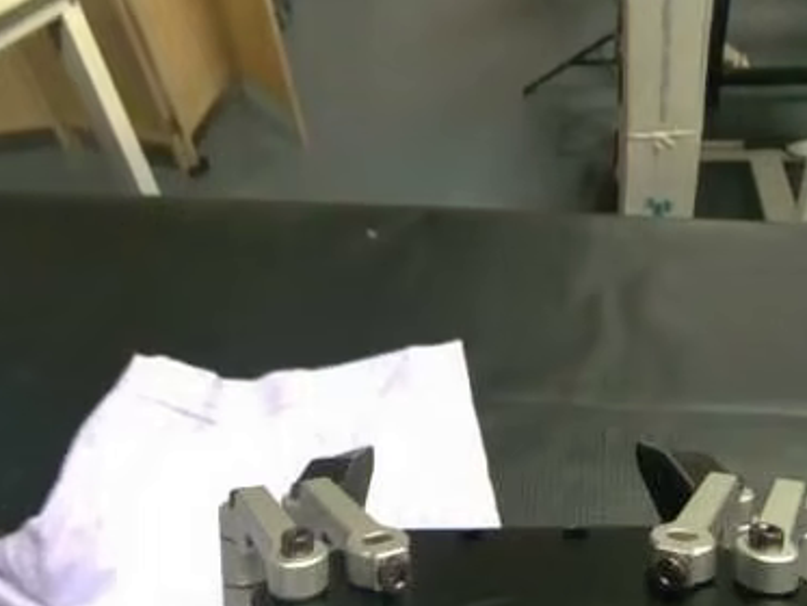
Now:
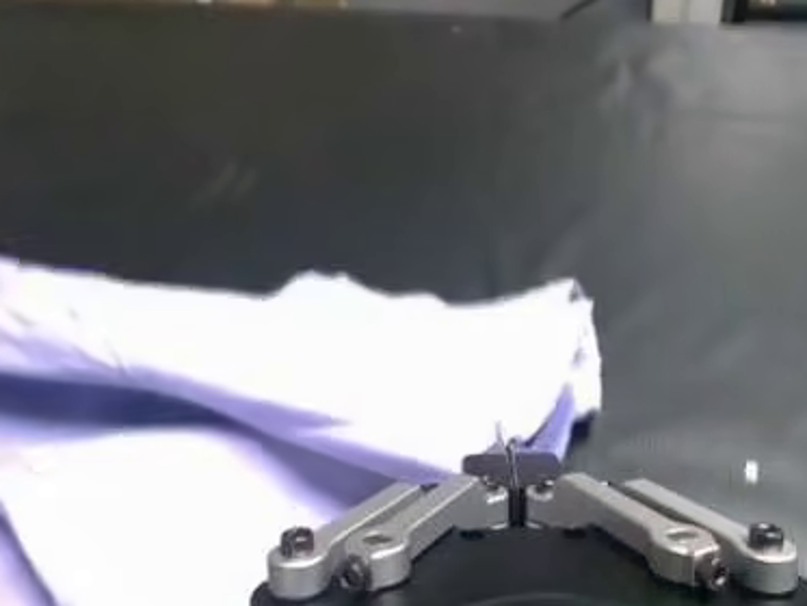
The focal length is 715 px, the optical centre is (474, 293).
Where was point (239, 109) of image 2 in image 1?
[34, 407]
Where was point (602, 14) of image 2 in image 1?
[570, 85]
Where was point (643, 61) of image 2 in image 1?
[640, 295]
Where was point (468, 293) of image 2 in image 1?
out of view
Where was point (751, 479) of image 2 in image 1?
out of view
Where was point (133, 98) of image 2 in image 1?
out of view
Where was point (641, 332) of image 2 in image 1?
out of view
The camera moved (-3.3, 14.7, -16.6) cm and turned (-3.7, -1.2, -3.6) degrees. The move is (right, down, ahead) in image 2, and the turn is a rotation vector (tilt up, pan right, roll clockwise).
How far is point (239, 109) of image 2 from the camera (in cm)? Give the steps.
Match in image 1: (34, 407)
Lens distortion: small
With the camera's turn undone = (34, 407) rotated by (3.7, 1.2, 3.6) degrees = (53, 332)
Disparity in y = 332 − 109 = 223 px
Pixels from centre = 332 − 293 = 39 px
Depth = (focal length × move down − pixels from centre × move ahead) / disparity = (715 × 14.7 − 39 × (-16.6)) / 223 = (10510.5 − (-647.4)) / 223 = 11157.9 / 223 = 50.0 cm
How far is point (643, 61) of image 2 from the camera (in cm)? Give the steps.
Match in image 1: (640, 295)
Lens distortion: small
With the camera's turn undone = (640, 295) rotated by (3.7, 1.2, 3.6) degrees = (657, 260)
Disparity in y = 260 − 61 = 199 px
Pixels from centre = 260 − 293 = -33 px
Depth = (focal length × move down − pixels from centre × move ahead) / disparity = (715 × 14.7 − (-33) × (-16.6)) / 199 = (10510.5 − 547.8) / 199 = 9962.7 / 199 = 50.1 cm
